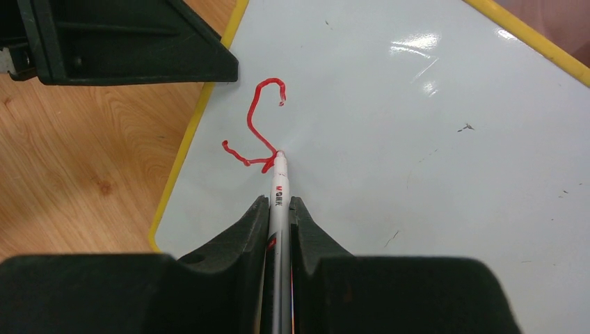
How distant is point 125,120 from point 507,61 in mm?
336

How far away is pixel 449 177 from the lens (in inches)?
6.90

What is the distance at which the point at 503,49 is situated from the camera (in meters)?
0.140

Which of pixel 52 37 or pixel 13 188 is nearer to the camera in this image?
pixel 52 37

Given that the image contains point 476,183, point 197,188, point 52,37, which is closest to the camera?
point 52,37

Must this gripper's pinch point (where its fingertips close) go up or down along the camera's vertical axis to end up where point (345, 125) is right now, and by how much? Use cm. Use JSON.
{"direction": "up", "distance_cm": 4.2}

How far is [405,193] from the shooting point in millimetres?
186

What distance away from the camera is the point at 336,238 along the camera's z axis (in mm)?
216

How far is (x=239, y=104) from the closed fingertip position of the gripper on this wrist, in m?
0.066

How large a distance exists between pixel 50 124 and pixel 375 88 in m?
0.324

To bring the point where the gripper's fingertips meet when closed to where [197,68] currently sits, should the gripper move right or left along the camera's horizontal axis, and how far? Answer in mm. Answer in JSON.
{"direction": "left", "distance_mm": 43}

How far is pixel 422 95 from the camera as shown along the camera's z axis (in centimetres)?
15.5

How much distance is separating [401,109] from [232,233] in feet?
0.373

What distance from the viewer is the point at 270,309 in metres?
0.094

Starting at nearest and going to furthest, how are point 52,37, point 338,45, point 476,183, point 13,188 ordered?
point 52,37 < point 338,45 < point 476,183 < point 13,188

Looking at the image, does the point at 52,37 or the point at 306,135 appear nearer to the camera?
the point at 52,37

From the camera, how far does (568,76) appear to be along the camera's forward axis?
5.57 inches

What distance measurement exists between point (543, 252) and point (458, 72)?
0.137 m

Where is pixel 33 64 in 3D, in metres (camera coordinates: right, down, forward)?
(-0.104, -0.040, 0.119)

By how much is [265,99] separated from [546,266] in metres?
0.212

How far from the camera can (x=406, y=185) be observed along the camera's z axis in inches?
7.21

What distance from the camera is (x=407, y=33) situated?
14.3cm

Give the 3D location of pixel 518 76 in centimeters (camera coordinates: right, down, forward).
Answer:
(11.0, -4.3, 14.5)

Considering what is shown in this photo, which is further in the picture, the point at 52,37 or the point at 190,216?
the point at 190,216

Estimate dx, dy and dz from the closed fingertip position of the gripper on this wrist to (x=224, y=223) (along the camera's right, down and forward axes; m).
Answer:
(-0.046, 0.024, 0.078)

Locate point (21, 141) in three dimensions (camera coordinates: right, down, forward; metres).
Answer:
(-0.266, -0.023, 0.291)

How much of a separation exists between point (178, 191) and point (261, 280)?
0.134 m
